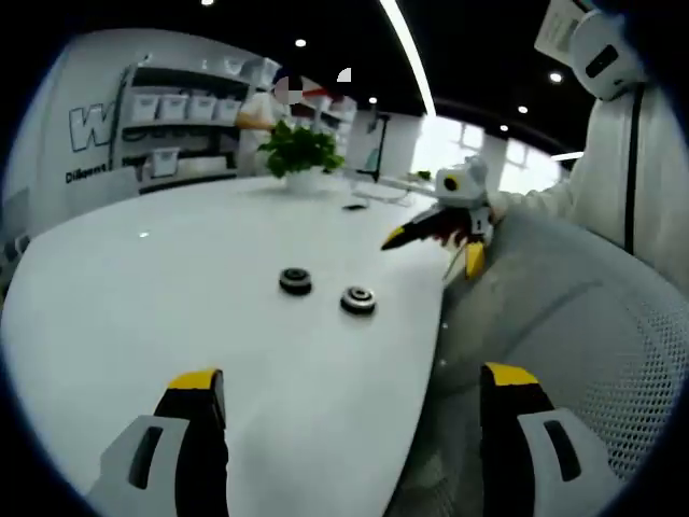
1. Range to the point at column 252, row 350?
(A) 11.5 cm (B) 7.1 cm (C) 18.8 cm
(C)
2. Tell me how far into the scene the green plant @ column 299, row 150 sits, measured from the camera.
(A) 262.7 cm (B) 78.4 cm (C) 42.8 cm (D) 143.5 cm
(B)
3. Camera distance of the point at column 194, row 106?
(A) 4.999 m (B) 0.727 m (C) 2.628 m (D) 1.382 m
(D)
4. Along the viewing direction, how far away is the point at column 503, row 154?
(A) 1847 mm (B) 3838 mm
(B)
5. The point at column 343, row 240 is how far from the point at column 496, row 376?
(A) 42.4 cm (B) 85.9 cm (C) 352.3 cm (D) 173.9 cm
(A)
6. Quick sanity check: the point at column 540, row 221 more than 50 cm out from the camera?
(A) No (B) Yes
(A)
